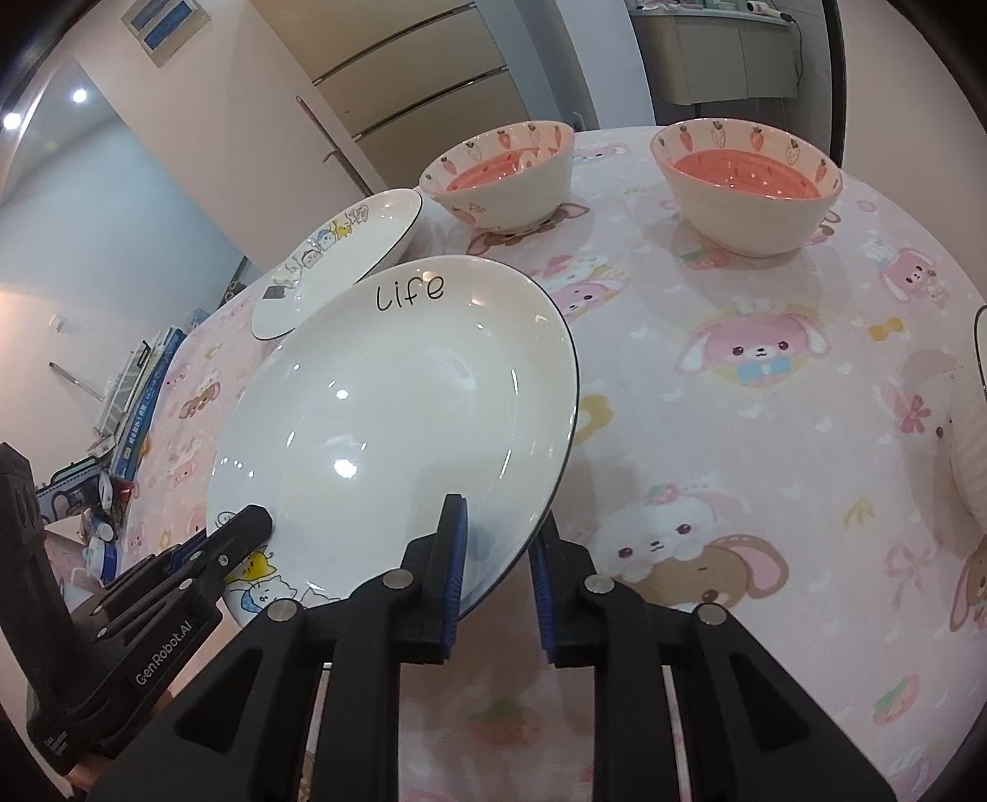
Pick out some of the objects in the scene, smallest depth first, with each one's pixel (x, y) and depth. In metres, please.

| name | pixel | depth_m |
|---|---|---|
| pink and white bowl | [752, 189] | 0.183 |
| pink and white bowl | [511, 177] | 0.199 |

